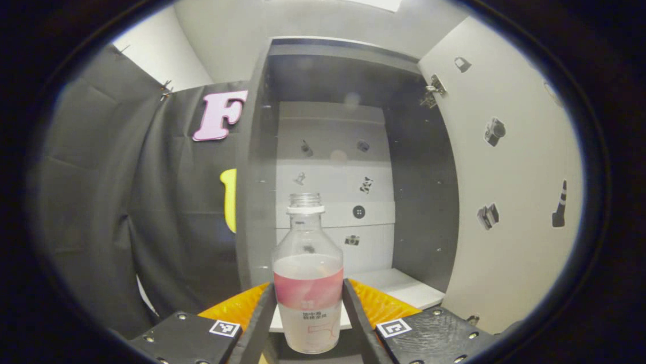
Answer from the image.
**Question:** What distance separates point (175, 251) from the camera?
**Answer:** 55.9 cm

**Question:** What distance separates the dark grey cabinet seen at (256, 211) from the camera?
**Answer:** 26.2 cm

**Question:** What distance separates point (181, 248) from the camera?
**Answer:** 57.1 cm

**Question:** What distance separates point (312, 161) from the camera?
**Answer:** 57.0 cm

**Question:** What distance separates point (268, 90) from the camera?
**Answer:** 34.1 cm

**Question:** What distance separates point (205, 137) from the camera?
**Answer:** 73.9 cm

